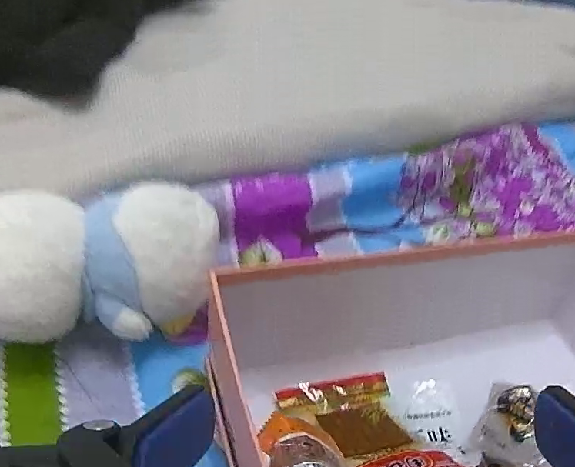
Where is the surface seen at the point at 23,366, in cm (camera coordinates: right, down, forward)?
(-20.9, 9.9, 40.9)

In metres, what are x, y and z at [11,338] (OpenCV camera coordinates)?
(-0.205, 0.073, 0.385)

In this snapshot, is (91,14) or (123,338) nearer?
(123,338)

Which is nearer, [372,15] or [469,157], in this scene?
[469,157]

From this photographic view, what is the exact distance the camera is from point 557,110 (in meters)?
0.801

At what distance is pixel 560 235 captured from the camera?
0.430m

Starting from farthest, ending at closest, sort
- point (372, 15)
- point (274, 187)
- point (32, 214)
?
point (372, 15)
point (274, 187)
point (32, 214)

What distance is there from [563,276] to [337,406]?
231mm

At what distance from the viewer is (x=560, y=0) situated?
5.242 ft

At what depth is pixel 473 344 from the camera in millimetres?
480

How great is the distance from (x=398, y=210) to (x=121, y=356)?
0.314m

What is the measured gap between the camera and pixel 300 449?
0.274 meters

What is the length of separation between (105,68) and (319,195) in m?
0.324

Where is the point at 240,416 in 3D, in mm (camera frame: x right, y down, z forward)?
(-26, 95, 293)

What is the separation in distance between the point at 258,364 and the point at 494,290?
200 millimetres

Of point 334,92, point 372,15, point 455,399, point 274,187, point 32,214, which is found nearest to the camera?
point 32,214

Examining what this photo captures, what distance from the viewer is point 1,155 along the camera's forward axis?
53.5cm

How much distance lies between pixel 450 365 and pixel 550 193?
32.0 cm

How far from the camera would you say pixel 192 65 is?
69.4cm

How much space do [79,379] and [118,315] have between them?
0.062 meters

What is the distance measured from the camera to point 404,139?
2.098 ft

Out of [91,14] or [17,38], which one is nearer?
[17,38]

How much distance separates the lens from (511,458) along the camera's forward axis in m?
0.362
